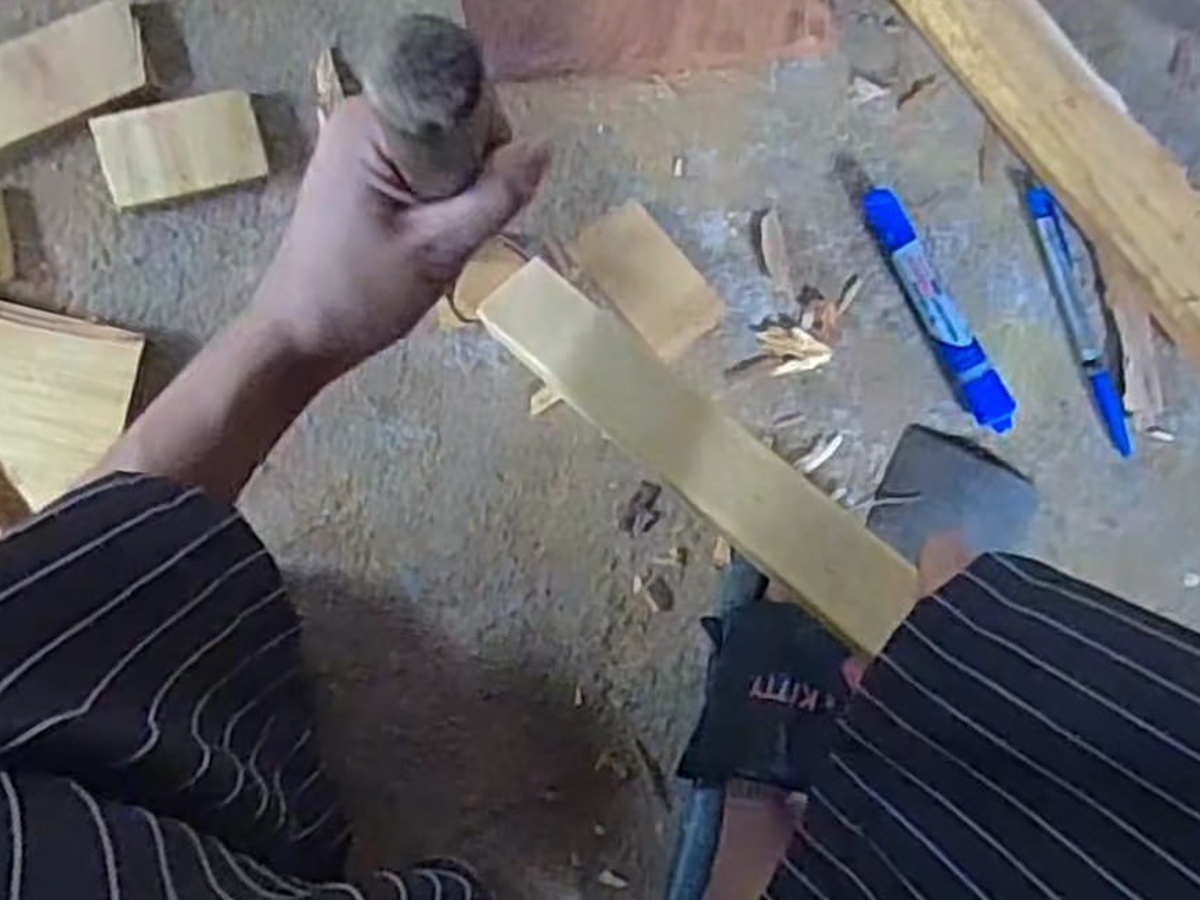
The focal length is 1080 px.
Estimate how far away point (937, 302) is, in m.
0.538
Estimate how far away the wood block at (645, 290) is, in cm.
52.9
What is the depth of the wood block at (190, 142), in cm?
49.5
